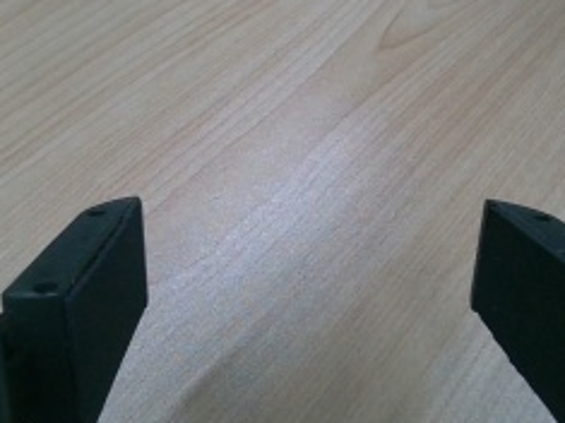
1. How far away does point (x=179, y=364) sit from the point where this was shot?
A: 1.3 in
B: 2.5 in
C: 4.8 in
C
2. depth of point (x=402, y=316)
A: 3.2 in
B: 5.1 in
B
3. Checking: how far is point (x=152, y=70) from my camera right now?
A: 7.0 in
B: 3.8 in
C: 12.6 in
A
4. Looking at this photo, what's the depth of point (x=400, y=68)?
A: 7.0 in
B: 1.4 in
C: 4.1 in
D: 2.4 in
A
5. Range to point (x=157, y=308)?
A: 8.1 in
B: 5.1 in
B
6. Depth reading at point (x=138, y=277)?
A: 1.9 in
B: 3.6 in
B
